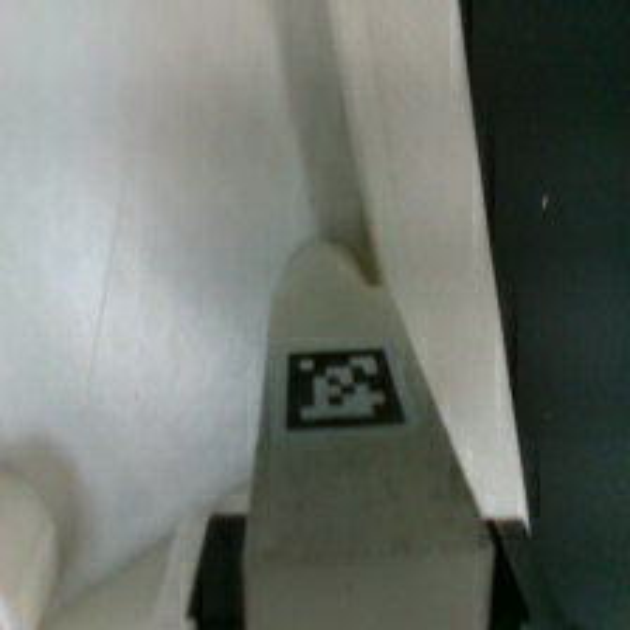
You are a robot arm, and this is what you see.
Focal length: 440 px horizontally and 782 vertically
What's the z-distance of point (364, 97) from the camera? No need to be exact. Tell me briefly.
Close to 107 millimetres.
What distance is point (558, 85) from the camera at? No need to be exact. Tell me briefly.
About 138 millimetres.
Can you tell if point (440, 161) is closer to the camera than point (487, 111)? Answer yes or no.
Yes
What distance is point (282, 119) from the camera at? No need to be exact. Tell me briefly.
Looks like 132 millimetres.
distance camera point (592, 94)
No need to be exact. Tell me briefly.
I'd say 139 millimetres.
So how far away from us is point (586, 277) in this picture? No need to be exact. Tell me briefly.
149 millimetres.
